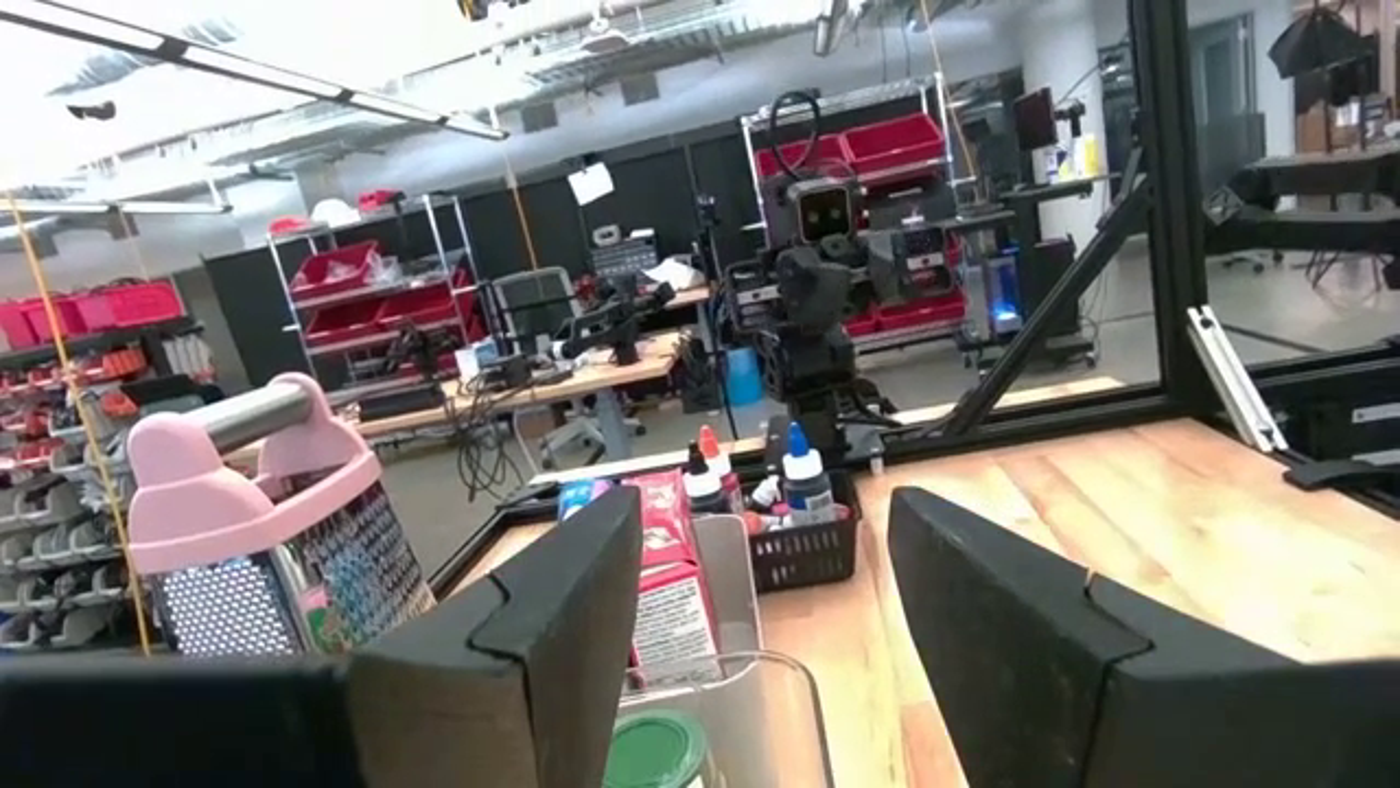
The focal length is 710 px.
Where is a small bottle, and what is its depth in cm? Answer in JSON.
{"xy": [810, 482], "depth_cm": 52.3}
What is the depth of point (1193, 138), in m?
0.64
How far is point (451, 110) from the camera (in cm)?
450.9
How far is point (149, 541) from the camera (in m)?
0.32
